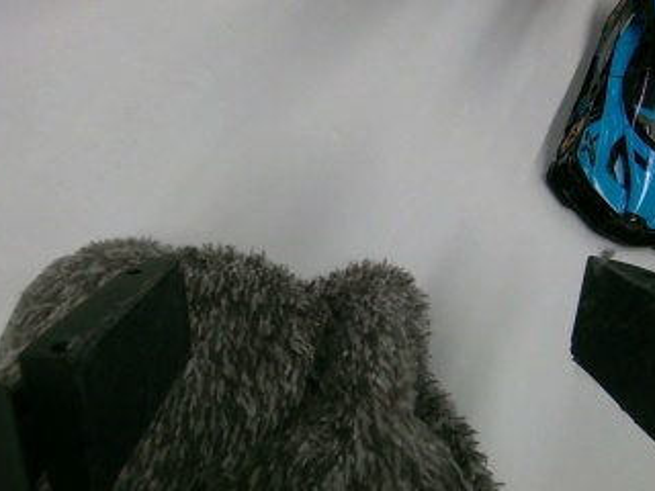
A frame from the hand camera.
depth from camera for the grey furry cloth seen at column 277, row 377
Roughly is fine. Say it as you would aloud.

Five inches.

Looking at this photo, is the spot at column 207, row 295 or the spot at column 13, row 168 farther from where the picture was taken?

The spot at column 13, row 168.

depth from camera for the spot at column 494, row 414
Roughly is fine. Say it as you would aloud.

Six inches.

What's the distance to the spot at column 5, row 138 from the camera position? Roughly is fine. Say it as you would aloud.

Seven inches.

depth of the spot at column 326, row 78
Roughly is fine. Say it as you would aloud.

Eight inches.

